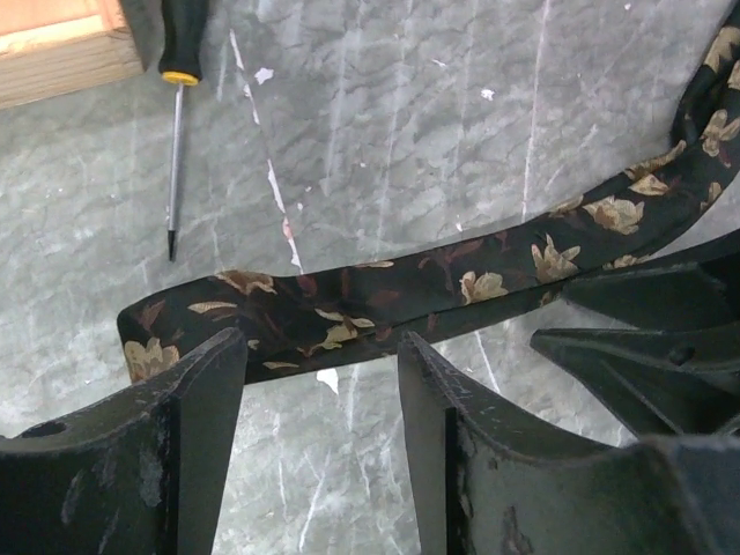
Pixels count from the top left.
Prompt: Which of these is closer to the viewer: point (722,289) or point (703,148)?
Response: point (722,289)

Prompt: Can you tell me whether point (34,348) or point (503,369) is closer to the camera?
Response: point (34,348)

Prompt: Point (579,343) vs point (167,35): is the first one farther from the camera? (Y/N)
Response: Y.

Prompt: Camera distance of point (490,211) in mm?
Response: 261

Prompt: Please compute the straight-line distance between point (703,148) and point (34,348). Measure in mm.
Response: 340

